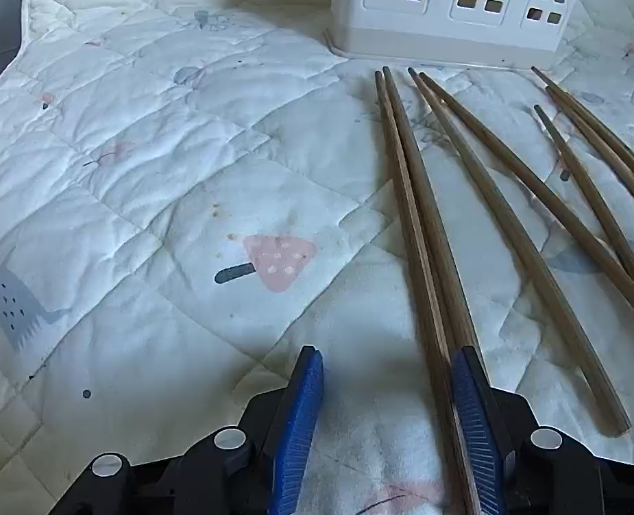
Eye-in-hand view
Relative to the camera, the surface at (140,489) sits at a depth of 7 centimetres.
Seen from the camera, the quilted mat located at (110,166) lies at a depth of 19 centimetres.
Of the surface at (199,131) and the surface at (335,501), nearest the camera position is the surface at (335,501).
